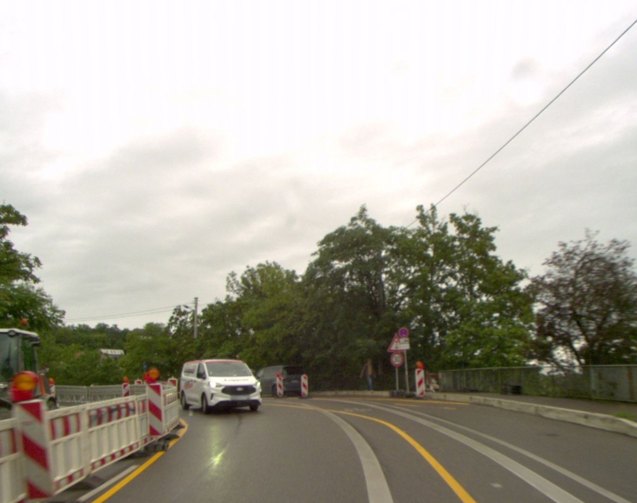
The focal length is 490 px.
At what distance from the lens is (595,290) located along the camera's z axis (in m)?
14.1

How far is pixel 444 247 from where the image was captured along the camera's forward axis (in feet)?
86.6

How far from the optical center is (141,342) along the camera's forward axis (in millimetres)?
44229

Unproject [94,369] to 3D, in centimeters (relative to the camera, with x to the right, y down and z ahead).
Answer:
(-3229, 1690, 6895)

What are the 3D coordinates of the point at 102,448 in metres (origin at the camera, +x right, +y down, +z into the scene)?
(-3.23, 2.91, 6.88)

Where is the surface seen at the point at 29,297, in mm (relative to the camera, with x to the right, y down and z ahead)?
(-9312, 1535, 15929)

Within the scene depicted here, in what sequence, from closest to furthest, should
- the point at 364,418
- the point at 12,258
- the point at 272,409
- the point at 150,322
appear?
the point at 364,418 < the point at 272,409 < the point at 12,258 < the point at 150,322

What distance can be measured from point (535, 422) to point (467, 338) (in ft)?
40.2

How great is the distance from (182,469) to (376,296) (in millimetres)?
22236

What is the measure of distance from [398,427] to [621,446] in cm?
472

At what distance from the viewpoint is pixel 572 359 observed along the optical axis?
1526cm

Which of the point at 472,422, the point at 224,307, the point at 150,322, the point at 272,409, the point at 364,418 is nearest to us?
the point at 472,422

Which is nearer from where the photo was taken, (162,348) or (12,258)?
(12,258)

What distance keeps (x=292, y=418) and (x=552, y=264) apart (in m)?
9.17

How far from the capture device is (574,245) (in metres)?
15.8

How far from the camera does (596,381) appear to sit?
47.7 feet

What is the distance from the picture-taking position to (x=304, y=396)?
78.5ft

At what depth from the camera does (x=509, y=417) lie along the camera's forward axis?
11932mm

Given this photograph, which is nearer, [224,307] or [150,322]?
[224,307]

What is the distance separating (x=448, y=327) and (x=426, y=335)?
186cm

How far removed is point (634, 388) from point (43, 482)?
13.5m

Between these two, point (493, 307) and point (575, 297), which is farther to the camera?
point (493, 307)

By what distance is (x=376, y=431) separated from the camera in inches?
421
